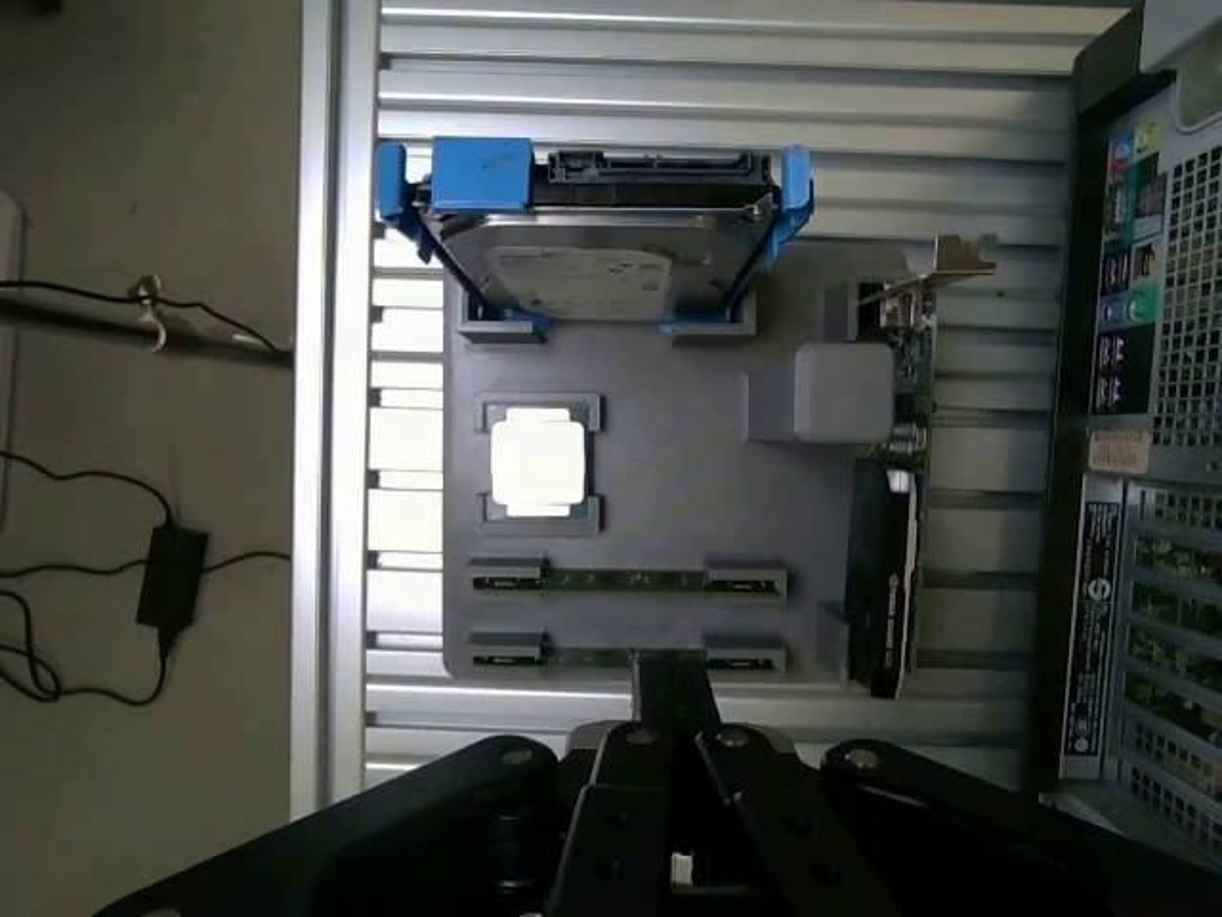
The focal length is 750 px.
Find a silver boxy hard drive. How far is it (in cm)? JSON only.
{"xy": [594, 266], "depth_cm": 25.1}
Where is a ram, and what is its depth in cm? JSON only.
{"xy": [573, 656], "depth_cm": 35.9}
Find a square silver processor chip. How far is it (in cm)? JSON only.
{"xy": [539, 463], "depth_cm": 34.1}
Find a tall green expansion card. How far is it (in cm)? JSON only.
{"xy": [888, 572], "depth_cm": 28.3}
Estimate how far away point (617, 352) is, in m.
0.352
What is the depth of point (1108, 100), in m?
0.316
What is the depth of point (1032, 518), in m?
0.360
